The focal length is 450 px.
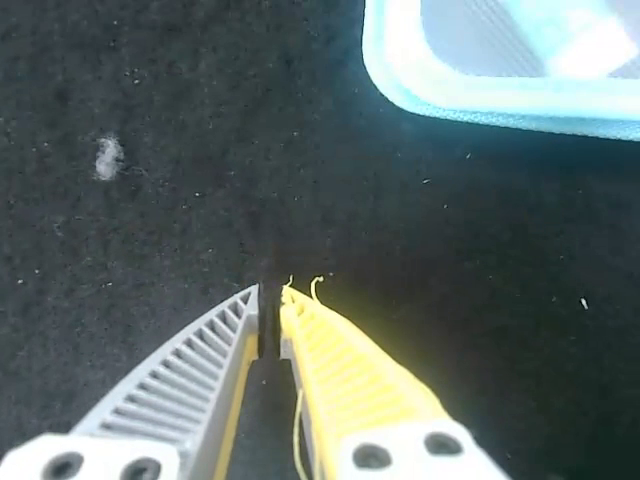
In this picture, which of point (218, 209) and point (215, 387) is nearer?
point (215, 387)

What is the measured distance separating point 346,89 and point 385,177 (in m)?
0.040

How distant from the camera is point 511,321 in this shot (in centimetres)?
15.7

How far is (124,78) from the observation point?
199 millimetres

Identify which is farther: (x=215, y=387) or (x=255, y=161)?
(x=255, y=161)

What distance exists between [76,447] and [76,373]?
0.399 feet

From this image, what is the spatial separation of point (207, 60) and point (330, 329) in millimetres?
135

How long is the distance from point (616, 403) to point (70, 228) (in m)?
0.213

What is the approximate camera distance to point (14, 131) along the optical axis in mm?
203

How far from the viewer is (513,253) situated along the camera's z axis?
6.32 inches

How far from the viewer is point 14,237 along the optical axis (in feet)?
0.633

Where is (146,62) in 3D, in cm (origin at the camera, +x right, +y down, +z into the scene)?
(-7.6, -7.6, 19.9)

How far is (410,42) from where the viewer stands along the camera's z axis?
0.162 metres

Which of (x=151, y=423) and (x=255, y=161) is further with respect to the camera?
(x=255, y=161)

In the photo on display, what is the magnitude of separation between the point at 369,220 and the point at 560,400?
8.8 cm

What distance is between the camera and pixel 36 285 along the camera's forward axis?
0.188 m

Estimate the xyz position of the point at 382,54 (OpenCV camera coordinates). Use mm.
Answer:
(23, -66, 165)

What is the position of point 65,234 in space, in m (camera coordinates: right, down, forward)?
(-0.106, 0.000, 0.190)

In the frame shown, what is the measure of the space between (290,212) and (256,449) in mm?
86

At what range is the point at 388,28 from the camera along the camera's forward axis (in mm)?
166

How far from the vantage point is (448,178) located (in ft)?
0.554
